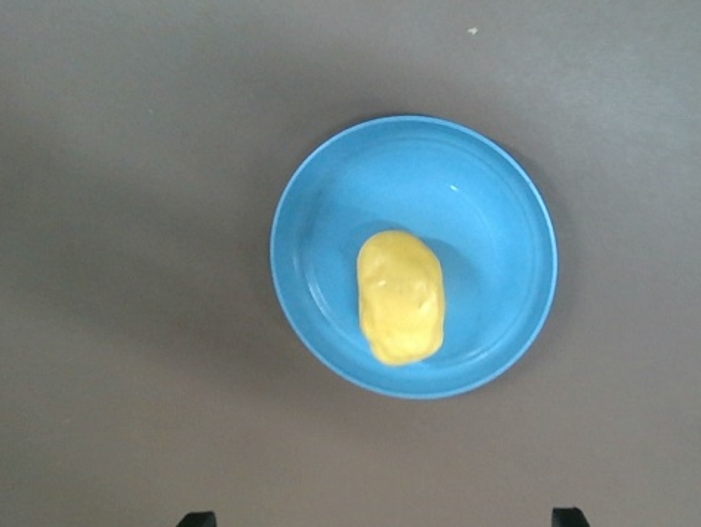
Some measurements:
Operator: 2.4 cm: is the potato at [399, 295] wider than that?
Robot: Yep.
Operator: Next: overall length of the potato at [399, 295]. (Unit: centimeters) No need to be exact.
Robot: 9 cm.
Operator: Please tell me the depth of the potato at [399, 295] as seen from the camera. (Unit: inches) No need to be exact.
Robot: 14 in.
